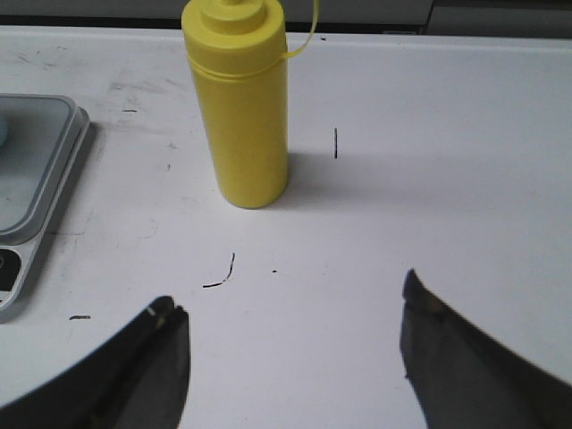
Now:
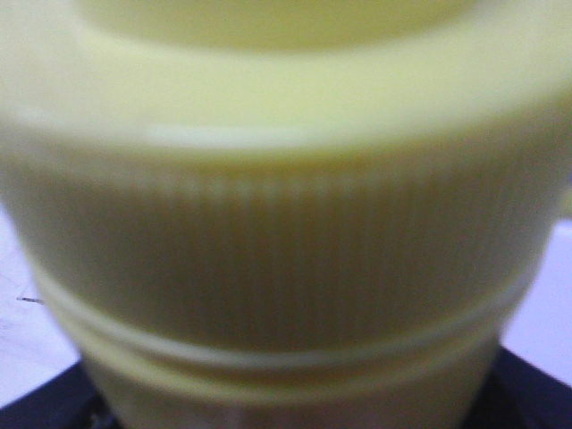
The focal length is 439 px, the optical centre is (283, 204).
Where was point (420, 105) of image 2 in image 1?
out of view
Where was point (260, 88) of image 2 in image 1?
out of view
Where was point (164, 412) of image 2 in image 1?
on the gripper
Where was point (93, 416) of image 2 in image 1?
on the gripper
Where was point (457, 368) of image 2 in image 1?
on the gripper
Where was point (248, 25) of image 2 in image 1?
out of view
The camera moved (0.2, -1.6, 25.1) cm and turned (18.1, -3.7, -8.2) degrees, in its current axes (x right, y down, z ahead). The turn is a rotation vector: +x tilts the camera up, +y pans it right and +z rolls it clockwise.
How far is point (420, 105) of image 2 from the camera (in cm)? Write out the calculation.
Match in image 1: out of view, so can't triangulate
Estimated depth ≈ 21.0 cm
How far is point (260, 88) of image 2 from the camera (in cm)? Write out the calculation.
Match in image 1: out of view, so can't triangulate
Estimated depth ≈ 20.0 cm
